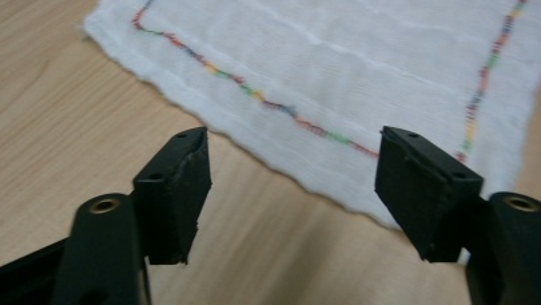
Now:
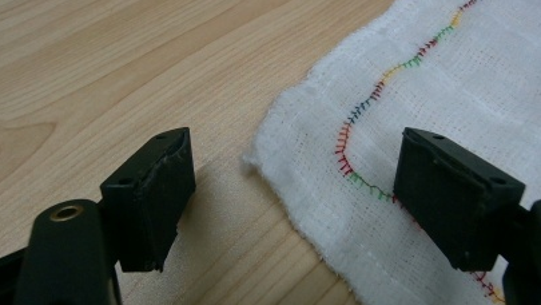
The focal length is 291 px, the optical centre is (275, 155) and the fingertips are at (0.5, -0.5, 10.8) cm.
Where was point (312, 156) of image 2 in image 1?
[118, 24]
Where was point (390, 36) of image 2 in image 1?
out of view
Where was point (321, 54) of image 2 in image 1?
out of view
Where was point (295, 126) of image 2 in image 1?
[110, 12]
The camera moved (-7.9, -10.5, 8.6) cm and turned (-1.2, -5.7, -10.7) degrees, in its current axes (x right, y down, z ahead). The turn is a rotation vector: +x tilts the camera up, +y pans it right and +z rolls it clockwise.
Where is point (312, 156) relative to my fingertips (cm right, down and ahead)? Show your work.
Same point in image 1: (118, 24)
Lens distortion: small
Without the rotation = (118, 24) rotated by (1.2, 5.7, 10.7) degrees = (178, -1)
Parallax in y = -1 - 156 = -157 px
Pixels from centre = -1 - 155 = -156 px
Depth = (focal length * move down - pixels from centre * move ahead) / parallax = (291 * (-10.5) - (-156) * 8.6) / (-157) = (-3055.5 - (-1341.6)) / (-157) = -1713.9 / (-157) = 10.9 cm
Right of the camera = (x - centre x) * depth / focal length = (312 - 275) * 10.9 / 291 = 1.4 cm
Down from the camera = (y - centre y) * depth / focal length = (156 - 155) * 10.9 / 291 = 0.0 cm
From the fingertips = (right, down, depth) - fingertips = (1.4, 0.0, 10.9) - (0.5, -0.5, 10.8) = (0.9, 0.5, 0.1) cm
Between the fingers? yes
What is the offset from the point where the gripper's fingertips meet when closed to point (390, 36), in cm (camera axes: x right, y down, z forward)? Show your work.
Same point in image 1: out of view, so can't triangulate
Depth ≈ 13.6 cm
Right of the camera = (x - centre x) * depth / focal length = (390 - 275) * 13.6 / 291 = 5.4 cm
Down from the camera = (y - centre y) * depth / focal length = (36 - 155) * 13.6 / 291 = -5.6 cm
From the fingertips = (right, down, depth) - fingertips = (5.4, -5.6, 13.6) - (0.5, -0.5, 10.8) = (4.9, -5.1, 2.8) cm
Between the fingers? no
